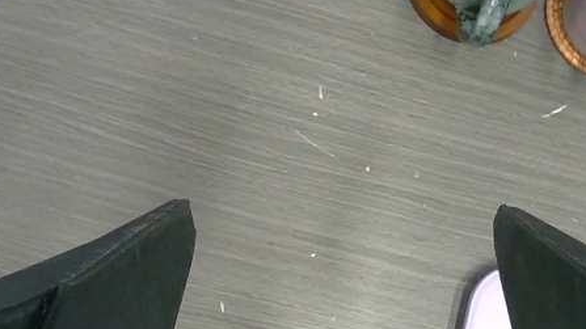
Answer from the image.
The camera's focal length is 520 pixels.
Q1. Left/right offset of the woven orange-brown coaster @ (x=555, y=0) with respect to the end effector, in millimeters? Leave out the unit. Positive means right.
A1. 170

Q2. I need the approach-axis distance from the fingertips to the woven orange-brown coaster @ (x=555, y=0). Give it in millimeters. Leave out the unit.
A2. 286

